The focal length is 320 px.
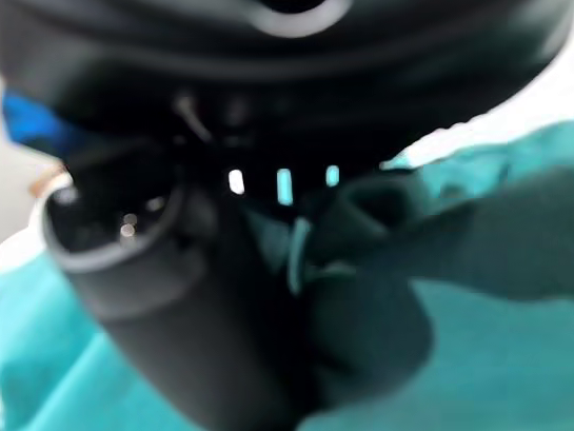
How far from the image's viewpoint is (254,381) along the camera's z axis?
0.222ft

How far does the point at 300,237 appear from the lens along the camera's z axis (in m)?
0.078

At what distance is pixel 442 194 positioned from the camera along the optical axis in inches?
3.50

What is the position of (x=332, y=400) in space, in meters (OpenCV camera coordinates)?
(0.011, 0.043, 0.072)

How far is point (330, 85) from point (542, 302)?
0.063m

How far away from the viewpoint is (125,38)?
0.050 meters

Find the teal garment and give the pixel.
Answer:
[473,384]

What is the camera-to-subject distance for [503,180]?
0.083 m

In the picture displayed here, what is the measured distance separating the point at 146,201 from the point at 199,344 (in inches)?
1.13

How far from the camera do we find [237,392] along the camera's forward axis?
0.068 metres

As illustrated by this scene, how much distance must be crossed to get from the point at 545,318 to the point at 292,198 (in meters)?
0.061

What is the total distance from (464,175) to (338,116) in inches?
2.04

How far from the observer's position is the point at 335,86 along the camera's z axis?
57mm

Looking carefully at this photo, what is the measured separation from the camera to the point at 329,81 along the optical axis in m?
0.055

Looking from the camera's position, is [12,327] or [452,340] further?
[12,327]

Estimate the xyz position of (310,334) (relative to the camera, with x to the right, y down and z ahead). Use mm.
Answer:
(6, 30, 78)

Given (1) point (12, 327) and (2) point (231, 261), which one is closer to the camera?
(2) point (231, 261)
